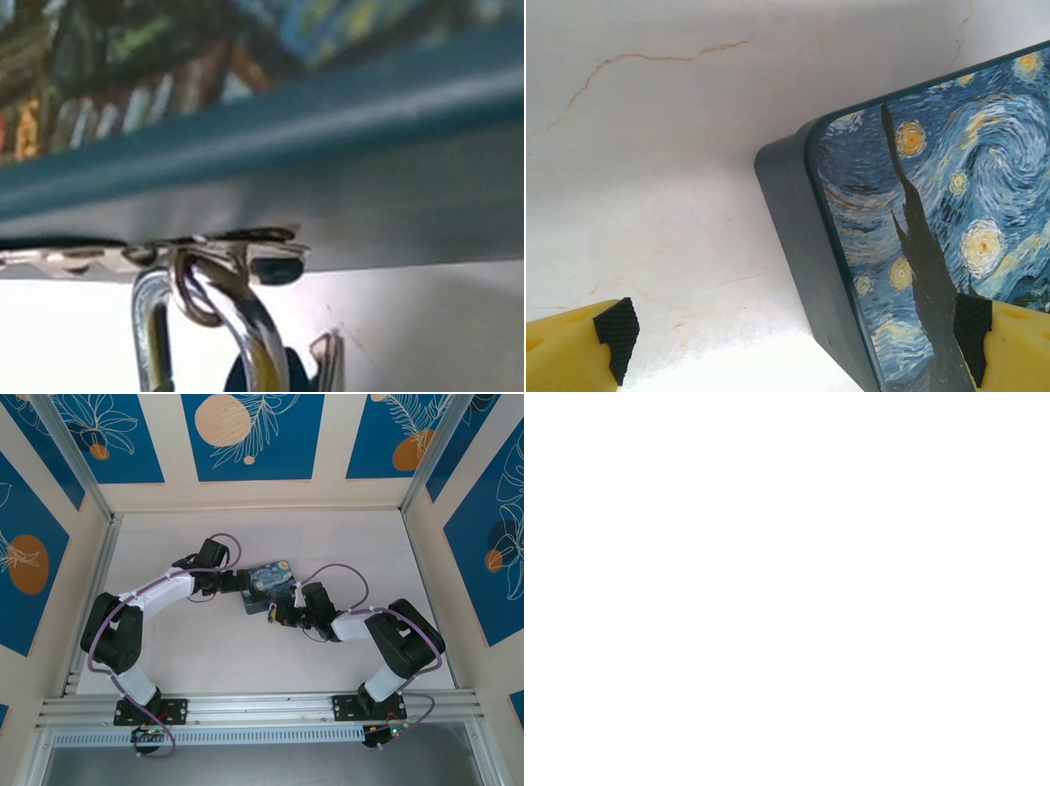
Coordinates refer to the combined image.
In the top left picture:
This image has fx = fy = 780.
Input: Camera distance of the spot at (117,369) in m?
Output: Approximately 0.160 meters.
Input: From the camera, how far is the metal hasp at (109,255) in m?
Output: Approximately 0.083 meters.
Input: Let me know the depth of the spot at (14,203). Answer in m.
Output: Approximately 0.066 meters.
